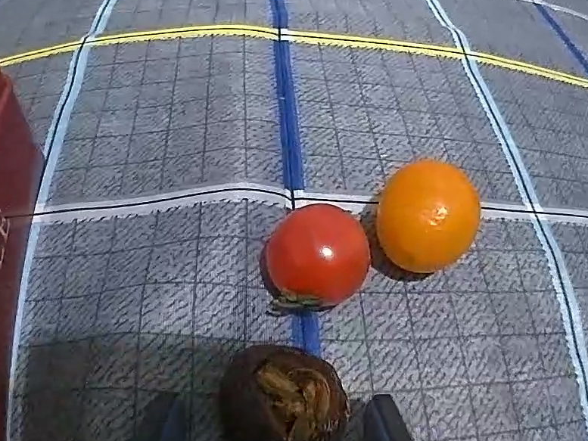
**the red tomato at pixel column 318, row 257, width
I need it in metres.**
0.032 meters

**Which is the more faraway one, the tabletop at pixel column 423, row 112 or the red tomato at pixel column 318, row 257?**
The tabletop

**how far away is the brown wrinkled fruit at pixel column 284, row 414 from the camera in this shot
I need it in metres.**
0.112 meters

